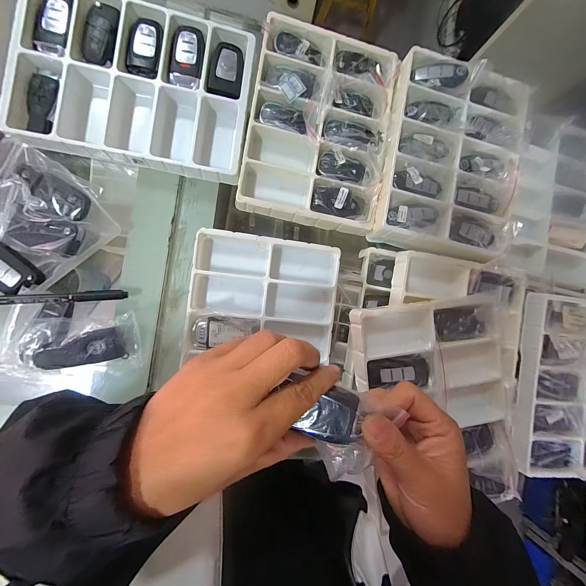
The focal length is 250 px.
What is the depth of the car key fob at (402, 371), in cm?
27.2
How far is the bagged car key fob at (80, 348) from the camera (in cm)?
26.5
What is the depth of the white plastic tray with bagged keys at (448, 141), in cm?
33.0
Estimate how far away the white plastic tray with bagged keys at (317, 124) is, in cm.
32.3
